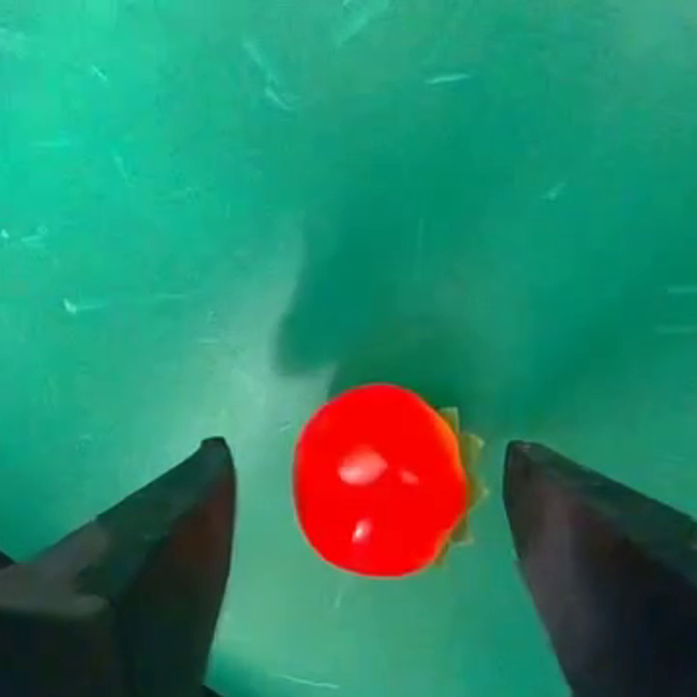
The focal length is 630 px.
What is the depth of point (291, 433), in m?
0.130
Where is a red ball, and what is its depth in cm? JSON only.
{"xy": [372, 477], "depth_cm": 9.4}
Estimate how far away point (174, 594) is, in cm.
7.4
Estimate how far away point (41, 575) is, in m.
0.062
